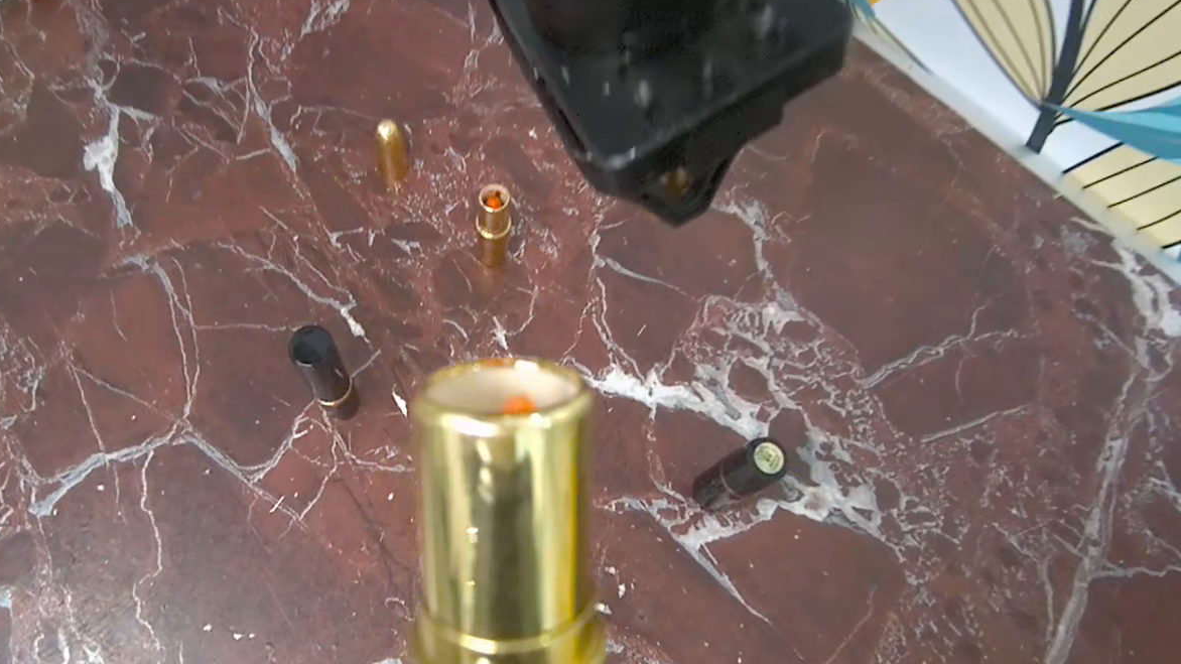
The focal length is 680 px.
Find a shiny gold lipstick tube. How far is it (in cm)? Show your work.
Position in the image: (510, 646)
Edge pixels: (412, 647), (604, 643)
Apparent span = √((604 - 412)² + (647 - 643)²) = 192 px
Actual span ≈ 1.8 cm
Depth = focal length × actual span / apparent span = 680 × 1.8 / 192 = 6.4 cm
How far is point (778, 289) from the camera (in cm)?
41.2
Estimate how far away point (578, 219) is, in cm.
42.6
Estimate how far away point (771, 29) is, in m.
0.165
